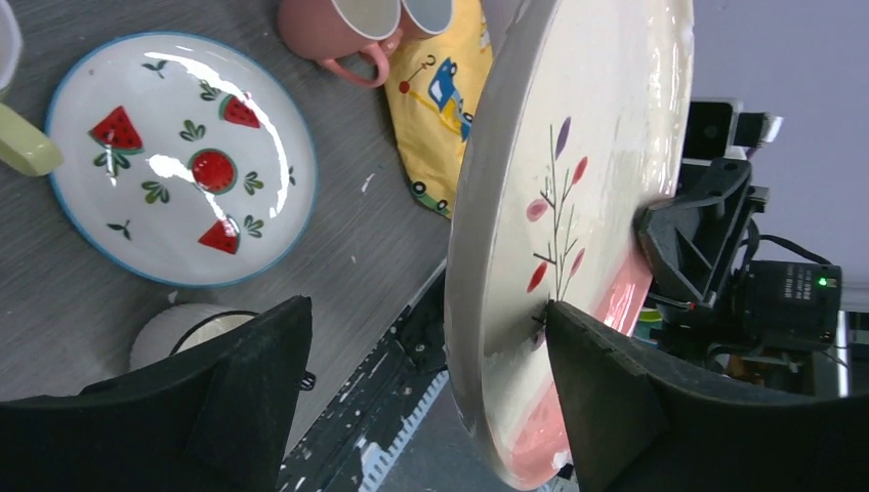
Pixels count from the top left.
**Question:** In the unaltered camera image, is the mug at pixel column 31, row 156 to the left or right of the gripper? Answer in JSON.
**Answer:** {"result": "left"}

**Question:** Is the mug closer to the image's right edge than to its left edge? Answer in JSON.
**Answer:** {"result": "no"}

